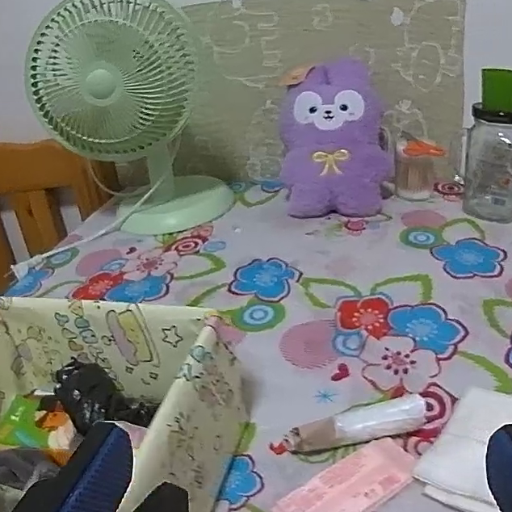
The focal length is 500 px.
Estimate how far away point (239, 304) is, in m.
0.48
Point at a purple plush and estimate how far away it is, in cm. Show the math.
Location: (330, 136)
Edge pixels: (281, 139), (381, 137)
Apparent span = √((381 - 281)² + (139 - 137)²) = 100 px
Real span ≈ 13.2 cm
Distance = focal length · real span / apparent span = 500 · 13.2 / 100 = 66.0 cm
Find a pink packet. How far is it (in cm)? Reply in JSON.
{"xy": [338, 492], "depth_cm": 28.6}
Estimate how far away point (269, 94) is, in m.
0.71
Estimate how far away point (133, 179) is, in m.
0.81
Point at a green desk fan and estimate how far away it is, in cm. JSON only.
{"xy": [115, 90], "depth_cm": 49.6}
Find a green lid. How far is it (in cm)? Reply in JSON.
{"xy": [501, 92], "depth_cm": 52.8}
